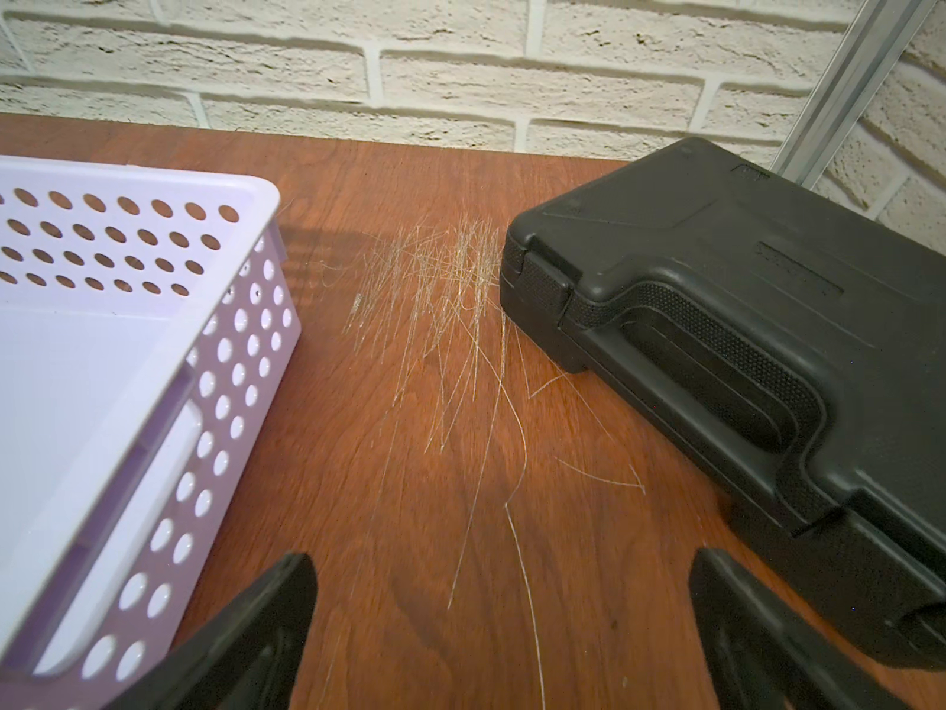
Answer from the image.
fingertip proximity the black case near x=868, y=388 or the lavender perforated plastic basket near x=128, y=323:
black case
